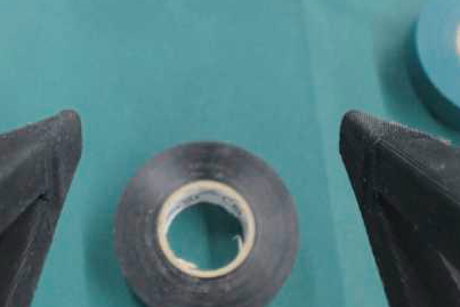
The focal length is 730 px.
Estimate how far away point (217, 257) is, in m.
0.288
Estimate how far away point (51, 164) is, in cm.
15.0
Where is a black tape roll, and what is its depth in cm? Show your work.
Position in the image: (216, 172)
Edges: (114, 234), (297, 234)
Apparent size = 297 − 114 = 183 px
Real size ≈ 6.9 cm
Distance = focal length × real size / apparent size = 730 × 6.9 / 183 = 27.5 cm
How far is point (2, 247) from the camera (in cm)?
13.8
